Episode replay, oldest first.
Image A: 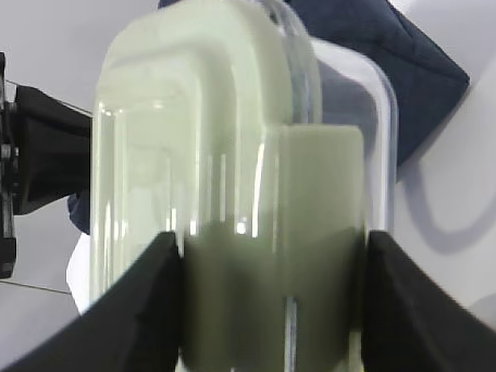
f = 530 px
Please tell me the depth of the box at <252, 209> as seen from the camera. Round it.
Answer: 10 cm
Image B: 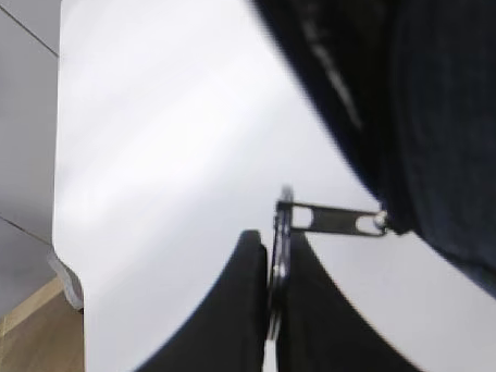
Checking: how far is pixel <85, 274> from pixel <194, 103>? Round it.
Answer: 12 cm
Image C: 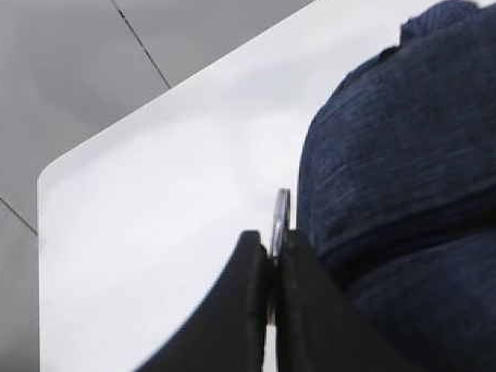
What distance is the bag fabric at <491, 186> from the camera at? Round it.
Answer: 13 cm
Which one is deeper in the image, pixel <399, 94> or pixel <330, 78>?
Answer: pixel <330, 78>
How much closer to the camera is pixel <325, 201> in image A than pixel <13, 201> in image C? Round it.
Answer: 92 cm
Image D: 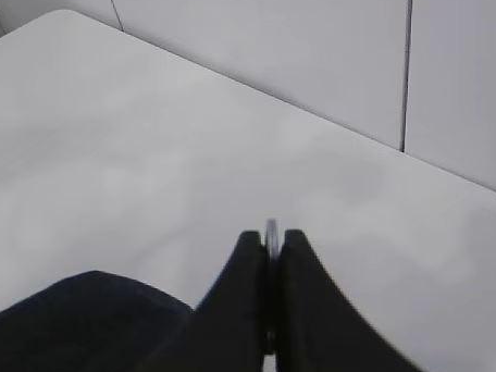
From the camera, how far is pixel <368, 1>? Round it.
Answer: 38 cm
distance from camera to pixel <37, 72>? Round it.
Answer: 66 cm
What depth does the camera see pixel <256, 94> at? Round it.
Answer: 55 cm
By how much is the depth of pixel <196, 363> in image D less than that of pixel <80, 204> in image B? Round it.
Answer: 29 cm
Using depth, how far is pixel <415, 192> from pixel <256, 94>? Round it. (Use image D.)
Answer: 20 cm
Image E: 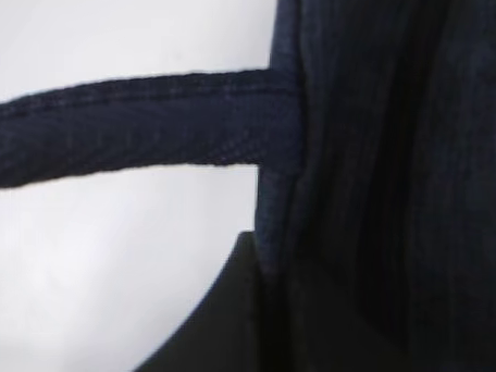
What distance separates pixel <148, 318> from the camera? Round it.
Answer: 38 cm
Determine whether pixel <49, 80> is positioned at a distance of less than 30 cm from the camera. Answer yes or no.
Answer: no
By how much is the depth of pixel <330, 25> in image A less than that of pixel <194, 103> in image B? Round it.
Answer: 7 cm
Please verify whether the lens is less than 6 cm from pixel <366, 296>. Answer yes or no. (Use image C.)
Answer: no
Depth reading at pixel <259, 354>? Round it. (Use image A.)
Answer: 10 cm
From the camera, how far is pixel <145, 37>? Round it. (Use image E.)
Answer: 41 cm
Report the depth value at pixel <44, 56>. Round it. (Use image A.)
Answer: 103 cm
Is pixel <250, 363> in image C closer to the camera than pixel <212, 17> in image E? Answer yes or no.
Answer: yes
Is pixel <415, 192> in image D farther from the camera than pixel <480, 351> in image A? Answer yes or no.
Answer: yes
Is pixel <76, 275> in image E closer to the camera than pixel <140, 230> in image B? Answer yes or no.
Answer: no
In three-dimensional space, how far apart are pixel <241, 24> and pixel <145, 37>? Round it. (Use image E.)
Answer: 8 cm
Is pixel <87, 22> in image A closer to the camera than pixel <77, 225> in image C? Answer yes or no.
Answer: no
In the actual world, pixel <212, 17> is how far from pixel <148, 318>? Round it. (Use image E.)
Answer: 22 cm
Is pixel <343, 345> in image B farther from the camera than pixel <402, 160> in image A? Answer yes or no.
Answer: no
